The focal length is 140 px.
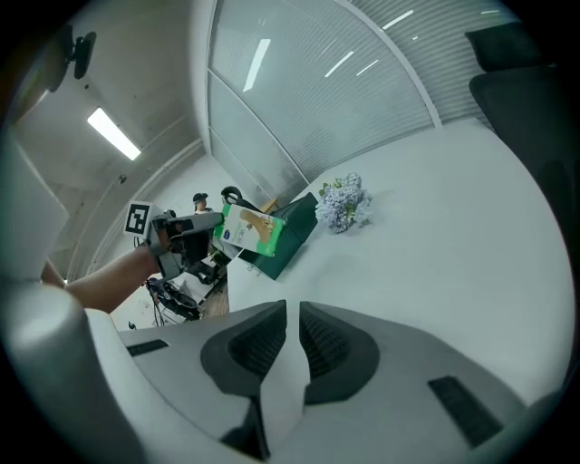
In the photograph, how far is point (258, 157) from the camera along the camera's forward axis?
166.6cm

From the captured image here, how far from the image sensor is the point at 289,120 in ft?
3.04

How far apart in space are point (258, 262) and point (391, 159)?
0.59m

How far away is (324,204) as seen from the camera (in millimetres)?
281

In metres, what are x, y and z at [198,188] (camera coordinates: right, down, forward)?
(-2.354, -1.164, 3.002)

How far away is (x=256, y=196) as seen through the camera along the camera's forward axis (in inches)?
118.37

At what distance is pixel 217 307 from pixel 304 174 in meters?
2.99

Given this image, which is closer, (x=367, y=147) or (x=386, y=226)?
(x=386, y=226)

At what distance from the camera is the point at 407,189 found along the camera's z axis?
0.800 feet

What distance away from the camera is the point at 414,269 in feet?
0.44

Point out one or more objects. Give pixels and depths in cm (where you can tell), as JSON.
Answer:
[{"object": "white counter", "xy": [435, 227]}, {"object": "green-and-white cardboard bandage box", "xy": [249, 230], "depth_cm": 25.2}, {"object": "dark green open box", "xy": [292, 237], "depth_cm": 36.3}]

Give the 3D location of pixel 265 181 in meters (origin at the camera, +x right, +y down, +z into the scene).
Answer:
(-0.429, -0.845, 2.120)

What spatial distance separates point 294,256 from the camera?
1.161ft

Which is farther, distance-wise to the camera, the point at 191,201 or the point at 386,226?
the point at 191,201

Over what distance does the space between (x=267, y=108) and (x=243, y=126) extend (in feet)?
1.87

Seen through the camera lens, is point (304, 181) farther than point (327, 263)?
Yes

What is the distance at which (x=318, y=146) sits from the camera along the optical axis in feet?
3.15

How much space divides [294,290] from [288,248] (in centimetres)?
12.3
